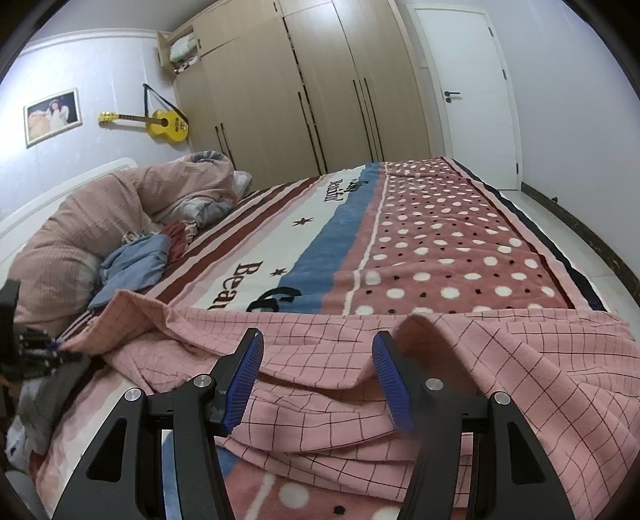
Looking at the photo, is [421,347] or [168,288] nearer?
[421,347]

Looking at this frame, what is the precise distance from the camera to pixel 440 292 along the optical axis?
0.229 metres

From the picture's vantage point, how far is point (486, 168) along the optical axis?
71.74 inches

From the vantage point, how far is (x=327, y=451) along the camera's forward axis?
0.106 meters

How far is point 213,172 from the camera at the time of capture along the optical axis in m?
0.900

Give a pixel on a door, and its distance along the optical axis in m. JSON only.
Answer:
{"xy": [468, 92], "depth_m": 1.470}

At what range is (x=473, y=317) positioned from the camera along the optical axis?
0.182m

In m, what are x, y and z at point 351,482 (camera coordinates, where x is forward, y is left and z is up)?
(0.090, -0.019, -0.107)

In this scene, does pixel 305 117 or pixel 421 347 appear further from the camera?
pixel 305 117

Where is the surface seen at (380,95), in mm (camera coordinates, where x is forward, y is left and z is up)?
(1376, -470, 1256)

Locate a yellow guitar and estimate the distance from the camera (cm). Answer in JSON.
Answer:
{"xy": [160, 122], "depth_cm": 155.9}

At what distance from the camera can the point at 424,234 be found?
1.158 ft

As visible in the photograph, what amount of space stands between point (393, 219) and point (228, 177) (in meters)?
0.789

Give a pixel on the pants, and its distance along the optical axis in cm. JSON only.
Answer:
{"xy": [460, 360], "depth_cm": 11.5}

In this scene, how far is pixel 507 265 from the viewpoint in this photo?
22.5 centimetres

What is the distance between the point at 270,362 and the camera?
0.189m

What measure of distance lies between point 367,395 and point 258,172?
2099mm

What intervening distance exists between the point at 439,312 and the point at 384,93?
178.4 cm

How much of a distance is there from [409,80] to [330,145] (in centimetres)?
80.9
